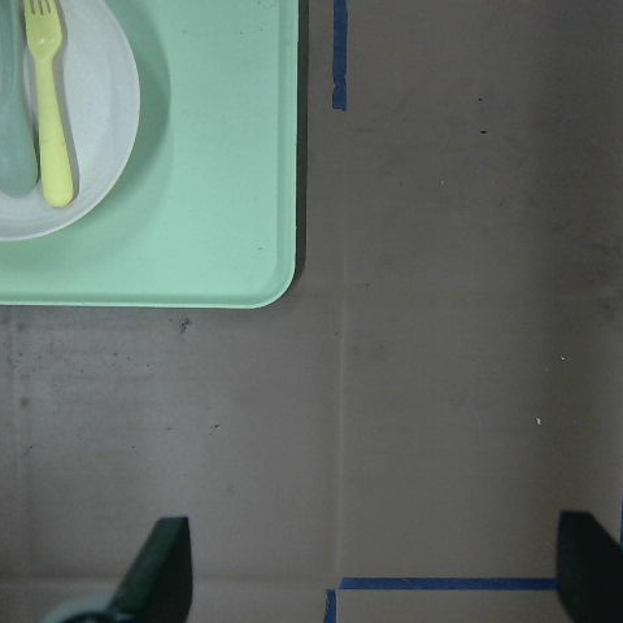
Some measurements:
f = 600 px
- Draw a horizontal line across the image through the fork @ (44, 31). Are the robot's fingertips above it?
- no
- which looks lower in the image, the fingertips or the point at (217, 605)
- the point at (217, 605)
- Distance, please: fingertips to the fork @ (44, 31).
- about 427 mm
